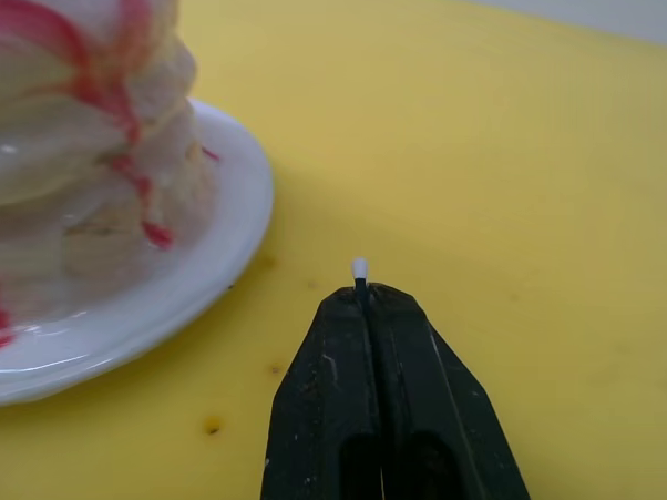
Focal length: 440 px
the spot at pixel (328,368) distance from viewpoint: 67 mm
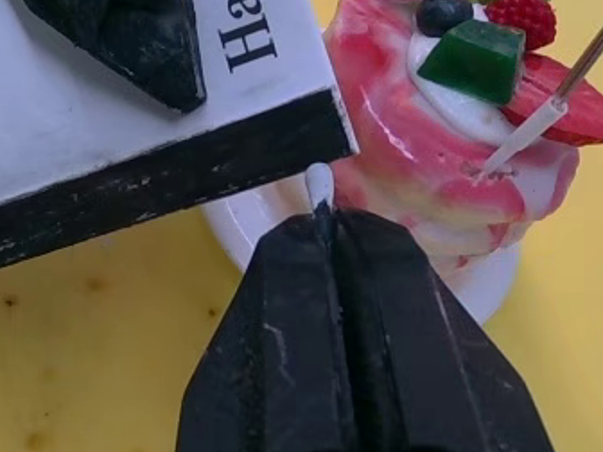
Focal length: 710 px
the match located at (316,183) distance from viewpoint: 112 mm
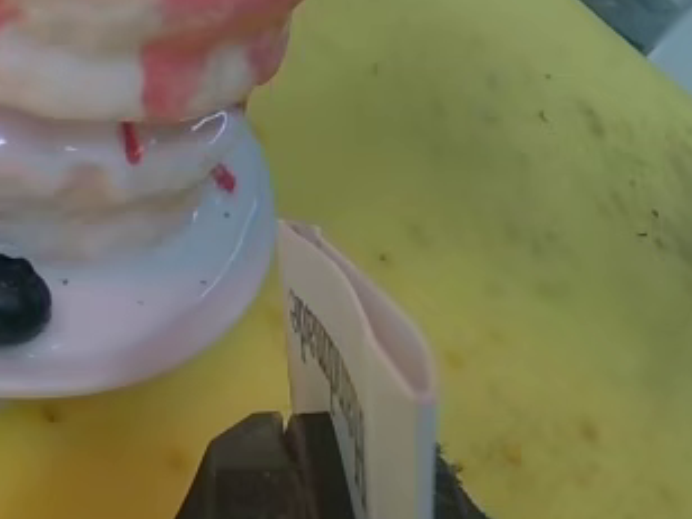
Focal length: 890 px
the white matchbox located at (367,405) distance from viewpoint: 67 mm
